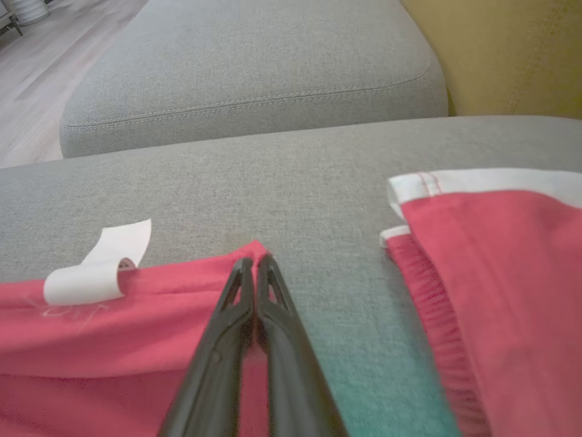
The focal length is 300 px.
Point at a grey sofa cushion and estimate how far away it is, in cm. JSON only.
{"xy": [219, 68], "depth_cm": 37.8}
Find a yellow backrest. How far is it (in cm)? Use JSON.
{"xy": [538, 56], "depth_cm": 26.7}
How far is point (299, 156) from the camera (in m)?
0.225
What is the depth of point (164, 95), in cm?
38.1
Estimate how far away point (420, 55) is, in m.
0.350
